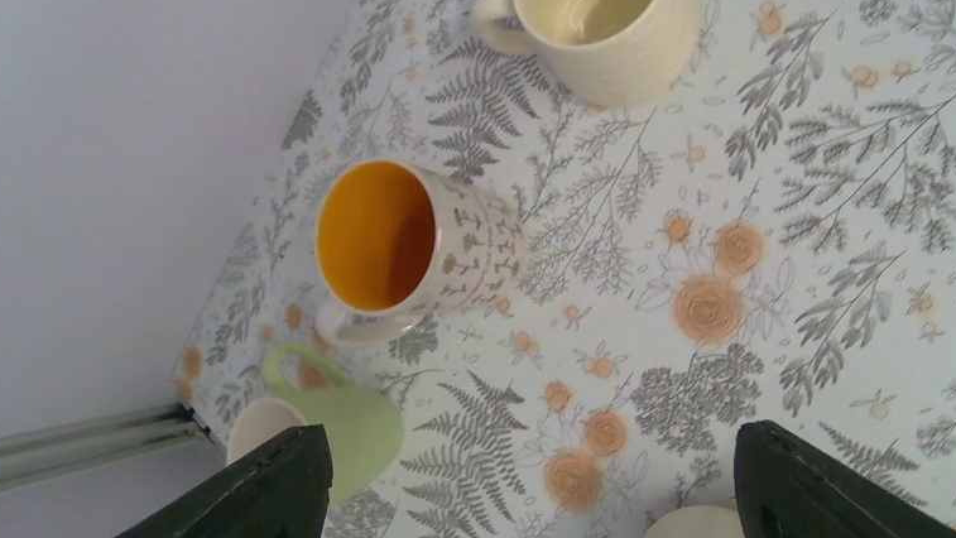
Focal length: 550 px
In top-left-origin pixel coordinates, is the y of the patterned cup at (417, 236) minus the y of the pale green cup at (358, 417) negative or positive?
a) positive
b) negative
b
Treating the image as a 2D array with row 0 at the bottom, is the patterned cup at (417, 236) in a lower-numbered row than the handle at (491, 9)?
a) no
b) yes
b
